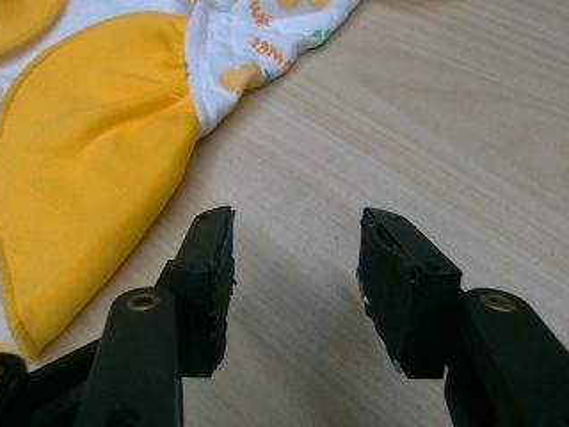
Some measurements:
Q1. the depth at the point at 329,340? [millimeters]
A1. roughly 113 millimeters

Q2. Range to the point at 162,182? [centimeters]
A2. roughly 12.6 centimeters

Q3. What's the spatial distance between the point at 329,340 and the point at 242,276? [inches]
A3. roughly 1.3 inches

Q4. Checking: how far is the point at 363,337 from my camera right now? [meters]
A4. roughly 0.113 meters

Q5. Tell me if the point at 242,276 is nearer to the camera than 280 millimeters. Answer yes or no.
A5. yes

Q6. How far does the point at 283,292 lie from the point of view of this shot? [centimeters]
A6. roughly 11.9 centimeters

